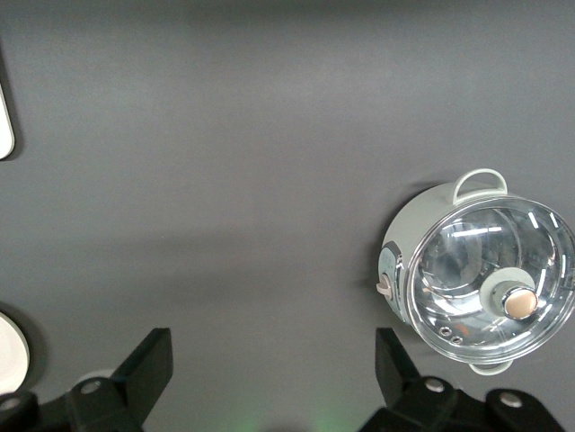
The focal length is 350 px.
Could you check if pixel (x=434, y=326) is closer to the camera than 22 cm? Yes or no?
no

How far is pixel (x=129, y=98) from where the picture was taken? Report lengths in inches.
20.6 in

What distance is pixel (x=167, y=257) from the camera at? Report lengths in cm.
58.5 cm

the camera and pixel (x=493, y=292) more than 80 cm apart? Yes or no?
no

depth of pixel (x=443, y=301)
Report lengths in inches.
21.0 in

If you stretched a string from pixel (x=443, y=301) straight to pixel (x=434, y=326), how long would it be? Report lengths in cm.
6.7 cm

